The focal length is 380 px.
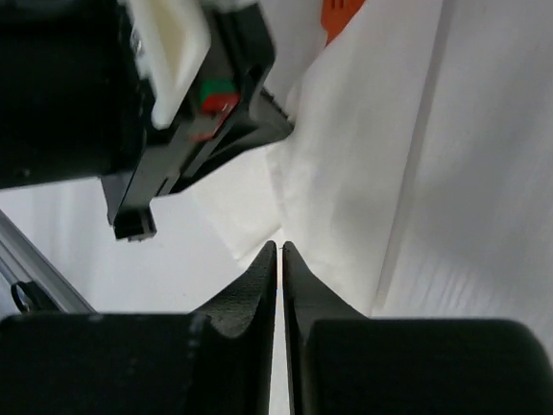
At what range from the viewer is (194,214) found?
27.8 centimetres

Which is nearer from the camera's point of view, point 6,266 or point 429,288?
point 429,288

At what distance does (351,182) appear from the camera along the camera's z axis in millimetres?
193

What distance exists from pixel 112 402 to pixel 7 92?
3.49 inches

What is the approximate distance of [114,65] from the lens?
10.0 cm

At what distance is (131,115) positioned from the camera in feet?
0.320

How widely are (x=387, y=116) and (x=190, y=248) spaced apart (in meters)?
0.178

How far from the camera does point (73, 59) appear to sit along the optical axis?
0.311ft

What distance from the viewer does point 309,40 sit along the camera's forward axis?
0.644 ft

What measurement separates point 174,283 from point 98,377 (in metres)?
0.289

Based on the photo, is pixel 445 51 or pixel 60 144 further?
pixel 445 51

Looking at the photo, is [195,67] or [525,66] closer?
[195,67]

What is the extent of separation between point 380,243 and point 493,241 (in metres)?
0.051

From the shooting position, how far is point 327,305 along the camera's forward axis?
8.5 cm

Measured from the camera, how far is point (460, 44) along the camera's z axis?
0.506ft

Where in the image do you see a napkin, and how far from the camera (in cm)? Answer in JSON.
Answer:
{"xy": [356, 163], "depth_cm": 18.9}

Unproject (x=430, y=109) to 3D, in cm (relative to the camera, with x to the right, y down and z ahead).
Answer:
(6.9, -4.4, 16.6)

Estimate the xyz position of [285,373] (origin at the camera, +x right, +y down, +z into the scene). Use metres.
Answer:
(0.006, 0.109, 0.247)
